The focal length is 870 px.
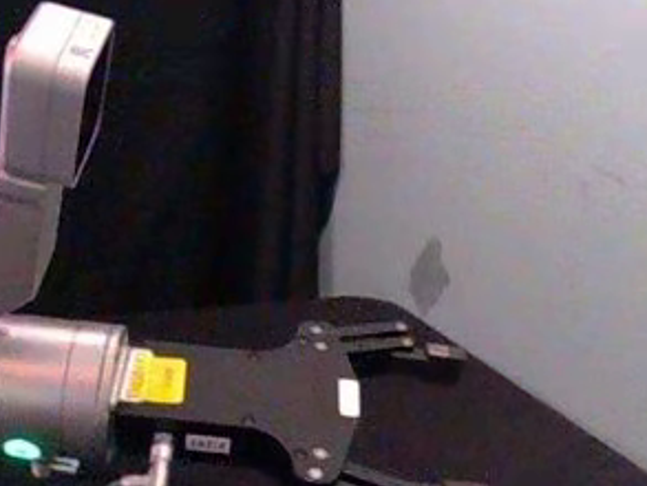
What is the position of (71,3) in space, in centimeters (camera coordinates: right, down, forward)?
(-25.0, -23.6, 87.9)

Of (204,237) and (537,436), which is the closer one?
(537,436)

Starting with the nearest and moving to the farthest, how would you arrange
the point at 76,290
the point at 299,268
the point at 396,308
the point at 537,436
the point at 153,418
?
the point at 153,418 → the point at 537,436 → the point at 396,308 → the point at 76,290 → the point at 299,268

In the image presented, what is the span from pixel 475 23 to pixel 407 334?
41.4 centimetres

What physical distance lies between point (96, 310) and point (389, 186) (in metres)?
0.357

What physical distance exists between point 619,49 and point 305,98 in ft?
1.407

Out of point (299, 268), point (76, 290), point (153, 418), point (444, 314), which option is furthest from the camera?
point (299, 268)

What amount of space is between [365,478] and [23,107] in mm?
179

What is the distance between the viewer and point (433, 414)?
0.644m

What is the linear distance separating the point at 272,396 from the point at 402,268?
53.4 centimetres

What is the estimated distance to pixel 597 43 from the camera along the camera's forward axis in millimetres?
612

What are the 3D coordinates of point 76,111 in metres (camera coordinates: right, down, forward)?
(-0.070, -0.037, 0.249)

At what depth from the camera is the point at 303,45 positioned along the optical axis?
0.951m

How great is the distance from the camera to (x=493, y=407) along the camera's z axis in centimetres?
65.5

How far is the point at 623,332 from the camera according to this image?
1.968ft

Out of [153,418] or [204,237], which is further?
[204,237]

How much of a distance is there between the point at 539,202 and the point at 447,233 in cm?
13.3

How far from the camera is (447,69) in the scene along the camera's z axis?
78.1cm

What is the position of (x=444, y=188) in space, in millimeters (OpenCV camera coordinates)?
(109, -47, 795)

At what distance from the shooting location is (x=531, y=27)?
0.675 m

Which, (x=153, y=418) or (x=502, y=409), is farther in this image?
(x=502, y=409)

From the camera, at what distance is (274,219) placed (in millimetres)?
990

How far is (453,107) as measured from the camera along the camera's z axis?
773 mm
